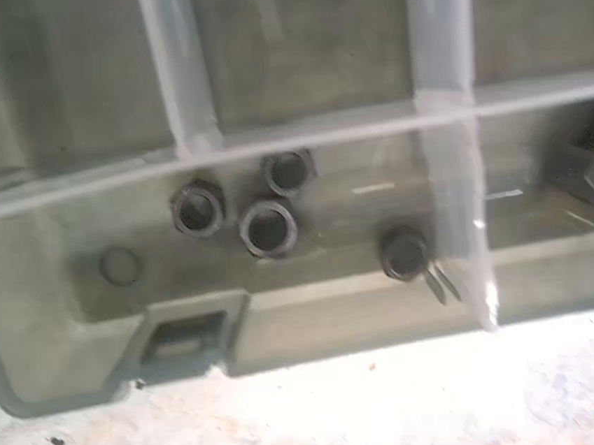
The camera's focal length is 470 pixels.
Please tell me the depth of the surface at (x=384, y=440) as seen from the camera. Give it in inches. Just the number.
8.2

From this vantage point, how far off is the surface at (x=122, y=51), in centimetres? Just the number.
16.6

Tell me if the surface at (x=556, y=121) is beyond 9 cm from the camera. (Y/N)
Y

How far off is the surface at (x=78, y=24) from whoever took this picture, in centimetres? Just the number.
16.3

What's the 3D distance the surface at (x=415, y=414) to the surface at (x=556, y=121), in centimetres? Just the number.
13.1

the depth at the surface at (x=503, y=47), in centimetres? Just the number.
16.3

